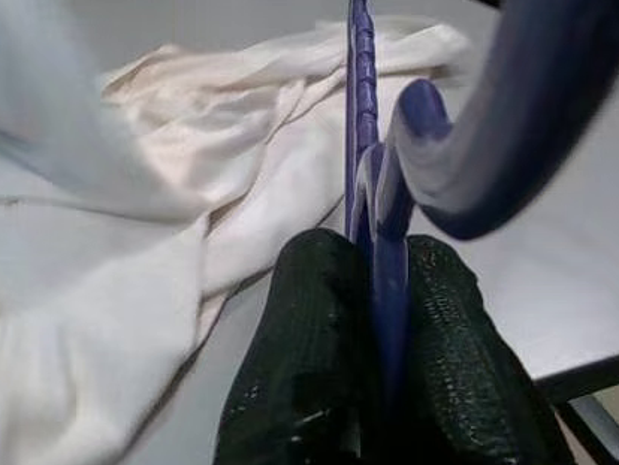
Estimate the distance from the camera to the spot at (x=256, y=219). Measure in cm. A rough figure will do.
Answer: 27 centimeters
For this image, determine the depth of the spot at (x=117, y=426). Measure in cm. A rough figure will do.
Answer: 17 centimeters
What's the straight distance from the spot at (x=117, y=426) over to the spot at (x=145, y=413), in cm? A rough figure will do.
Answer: 1 centimeter
